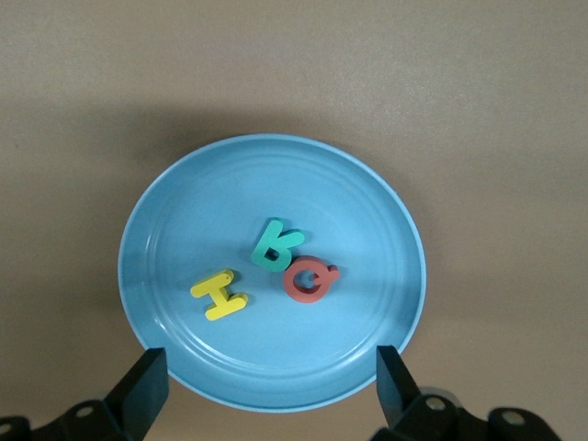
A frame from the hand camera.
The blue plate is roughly 19 cm across.
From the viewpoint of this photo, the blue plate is 23 cm away.
